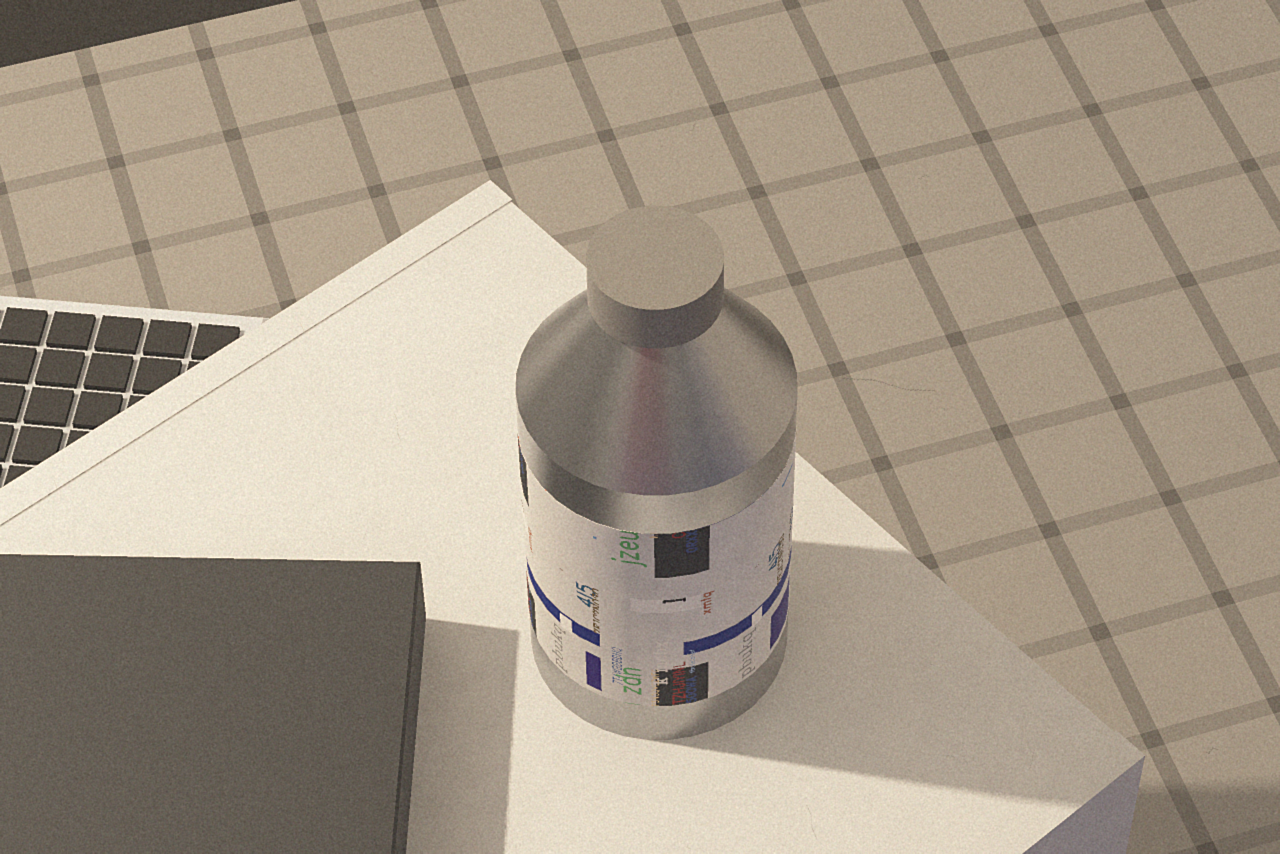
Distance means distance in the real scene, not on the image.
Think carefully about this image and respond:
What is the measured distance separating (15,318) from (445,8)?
9.65 inches

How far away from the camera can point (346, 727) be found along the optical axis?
31.26 inches

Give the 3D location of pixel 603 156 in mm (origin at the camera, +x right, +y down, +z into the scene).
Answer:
(-15, -111, 1379)

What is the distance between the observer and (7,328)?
1.30m

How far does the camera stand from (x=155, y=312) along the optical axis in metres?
1.31

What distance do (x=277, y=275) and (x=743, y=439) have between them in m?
0.62

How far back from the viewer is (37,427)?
127.2 centimetres

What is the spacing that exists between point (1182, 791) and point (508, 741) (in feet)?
1.42

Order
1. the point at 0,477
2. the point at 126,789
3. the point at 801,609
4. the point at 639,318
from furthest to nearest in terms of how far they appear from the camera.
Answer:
1. the point at 0,477
2. the point at 801,609
3. the point at 126,789
4. the point at 639,318

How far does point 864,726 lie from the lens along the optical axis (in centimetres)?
82.2

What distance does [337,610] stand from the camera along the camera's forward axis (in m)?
0.81

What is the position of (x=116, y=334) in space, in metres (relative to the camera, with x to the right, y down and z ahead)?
(-0.202, -0.036, 1.300)

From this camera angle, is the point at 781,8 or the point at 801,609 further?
the point at 781,8

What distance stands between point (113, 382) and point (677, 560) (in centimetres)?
56.6

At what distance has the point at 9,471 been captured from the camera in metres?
1.26

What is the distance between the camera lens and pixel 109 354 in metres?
1.29

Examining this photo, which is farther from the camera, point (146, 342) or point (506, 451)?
point (146, 342)
